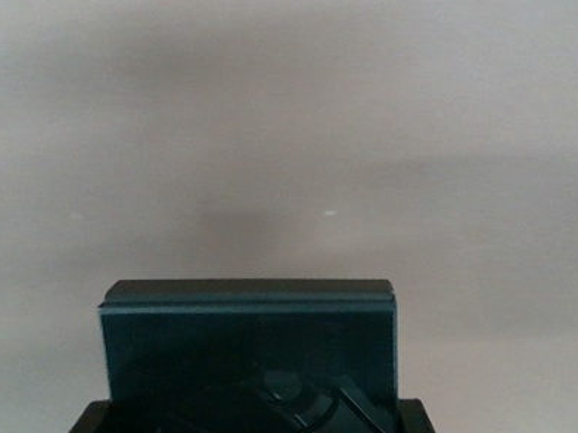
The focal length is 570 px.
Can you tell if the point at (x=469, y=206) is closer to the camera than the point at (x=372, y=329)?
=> No
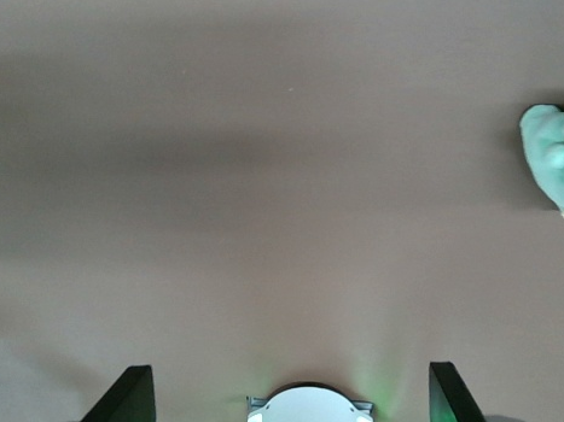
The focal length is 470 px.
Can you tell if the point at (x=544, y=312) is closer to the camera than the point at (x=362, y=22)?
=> No
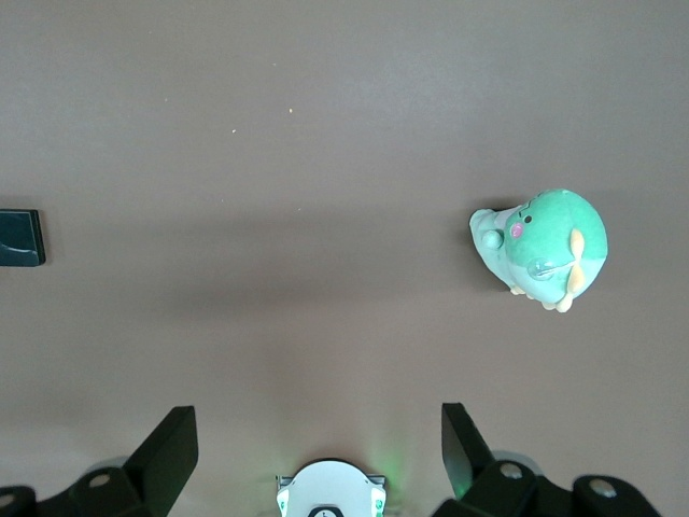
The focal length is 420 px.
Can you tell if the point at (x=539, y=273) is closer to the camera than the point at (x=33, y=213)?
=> Yes
